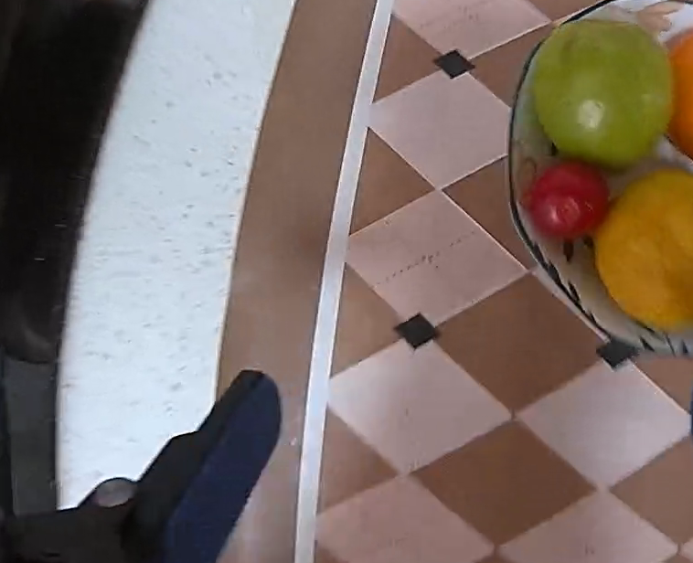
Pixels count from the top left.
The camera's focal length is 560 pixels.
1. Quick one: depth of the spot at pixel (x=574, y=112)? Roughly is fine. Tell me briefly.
Approximately 18 cm.
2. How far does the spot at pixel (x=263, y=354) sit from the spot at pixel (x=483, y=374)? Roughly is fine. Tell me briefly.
~9 cm
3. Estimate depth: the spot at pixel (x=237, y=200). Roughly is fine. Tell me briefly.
Somewhere near 25 cm.
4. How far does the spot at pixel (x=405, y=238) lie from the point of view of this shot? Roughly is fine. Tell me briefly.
24 cm.
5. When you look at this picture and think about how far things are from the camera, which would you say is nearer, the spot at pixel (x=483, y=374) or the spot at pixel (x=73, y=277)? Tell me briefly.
Should be the spot at pixel (x=483, y=374).
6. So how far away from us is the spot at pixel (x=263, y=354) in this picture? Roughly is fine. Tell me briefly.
Depth: 24 cm.
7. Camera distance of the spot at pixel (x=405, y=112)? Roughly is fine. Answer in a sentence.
I'd estimate 24 cm.
